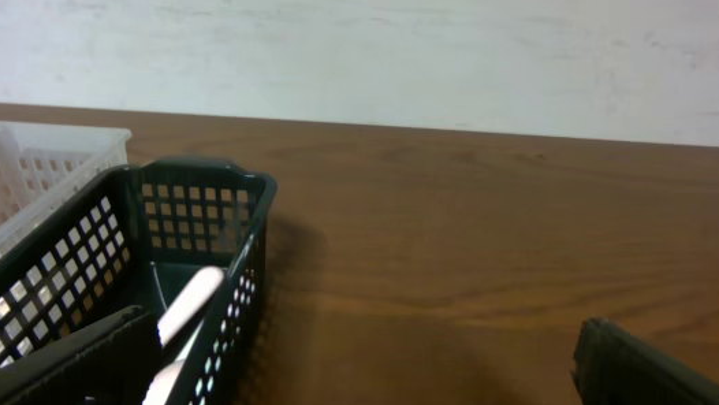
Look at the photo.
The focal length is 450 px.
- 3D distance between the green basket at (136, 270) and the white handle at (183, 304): 6.1 centimeters.
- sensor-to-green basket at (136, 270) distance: 34.6 centimeters.
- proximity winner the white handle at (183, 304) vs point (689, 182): The white handle at (183, 304).
